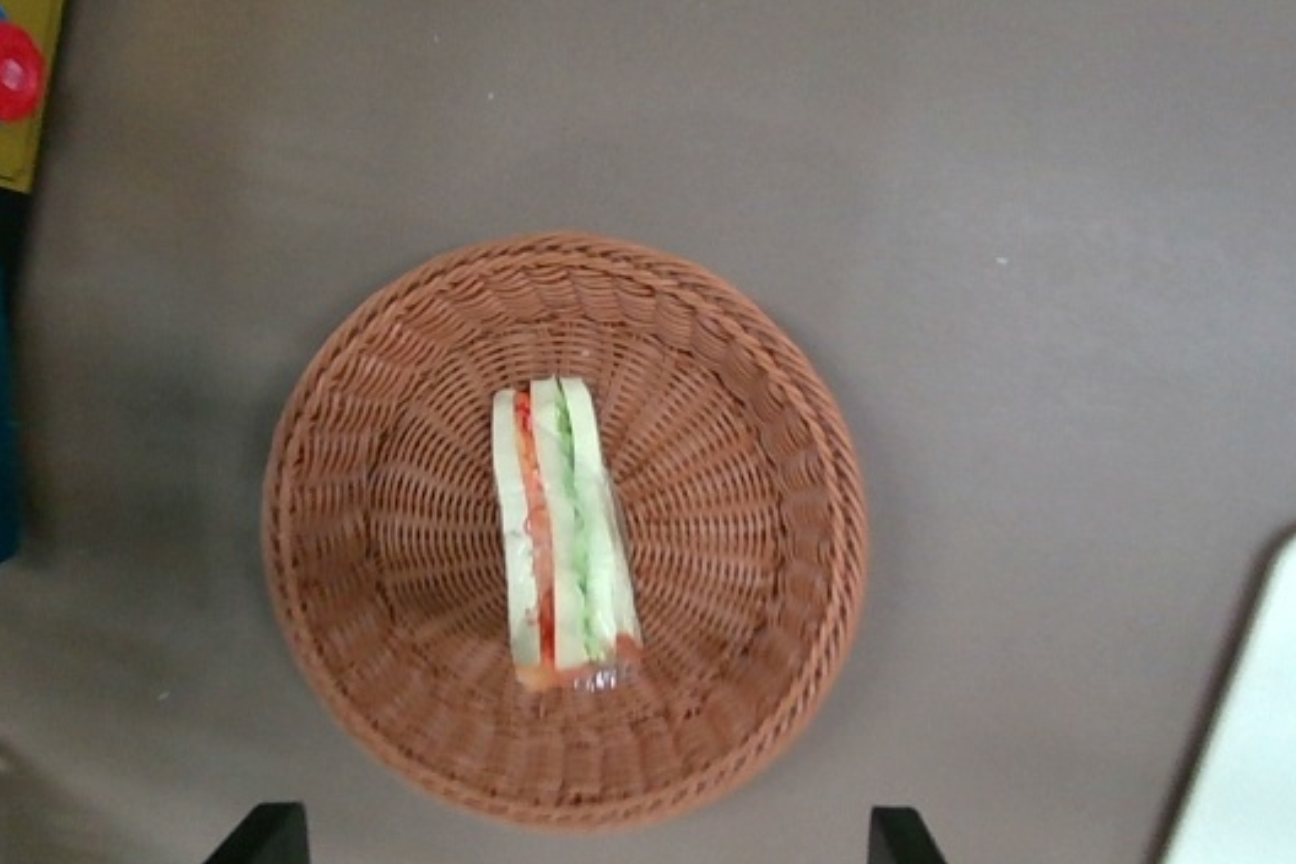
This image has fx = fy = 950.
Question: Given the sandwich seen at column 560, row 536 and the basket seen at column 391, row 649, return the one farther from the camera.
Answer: the basket

